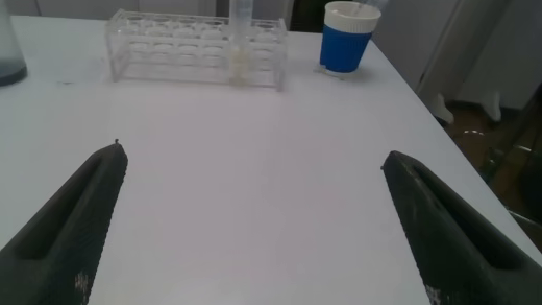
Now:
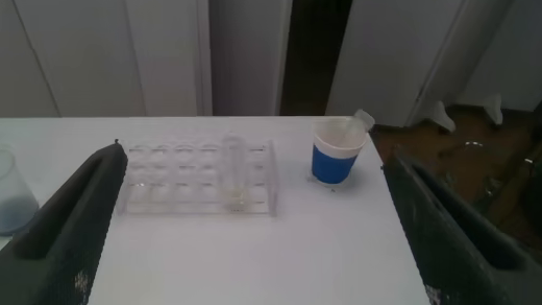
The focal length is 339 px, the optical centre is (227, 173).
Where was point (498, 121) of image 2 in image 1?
[496, 118]
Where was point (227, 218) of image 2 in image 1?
[230, 89]
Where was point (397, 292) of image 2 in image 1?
[412, 151]
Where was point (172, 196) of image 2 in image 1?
[173, 68]
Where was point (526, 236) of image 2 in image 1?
[525, 222]
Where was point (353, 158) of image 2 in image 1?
[367, 37]
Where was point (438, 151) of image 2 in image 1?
hidden
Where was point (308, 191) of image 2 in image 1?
[315, 79]
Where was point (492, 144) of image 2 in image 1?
[490, 138]
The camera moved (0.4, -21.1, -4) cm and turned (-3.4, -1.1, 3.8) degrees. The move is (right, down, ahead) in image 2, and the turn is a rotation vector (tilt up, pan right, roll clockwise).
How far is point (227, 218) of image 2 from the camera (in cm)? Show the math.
Same point in image 1: (230, 89)
Lens distortion: small
Corrected for the turn = (230, 89) rotated by (3.4, 1.1, -3.8) degrees = (230, 67)
Shift in y = 67 - 218 = -151 px
Pixels from centre = 67 - 173 = -106 px
Depth = (focal length · move down - pixels from centre · move ahead) / shift = (339 · (-21.1) - (-106) · (-4)) / (-151) = (-7152.9 - 424) / (-151) = -7576.9 / (-151) = 50.2 cm
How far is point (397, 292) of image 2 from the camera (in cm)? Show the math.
Same point in image 1: (412, 151)
Lens distortion: small
Corrected for the turn = (412, 151) rotated by (3.4, 1.1, -3.8) degrees = (419, 118)
Shift in y = 118 - 292 = -174 px
Pixels from centre = 118 - 173 = -55 px
Depth = (focal length · move down - pixels from centre · move ahead) / shift = (339 · (-21.1) - (-55) · (-4)) / (-174) = (-7152.9 - 220) / (-174) = -7372.9 / (-174) = 42.4 cm
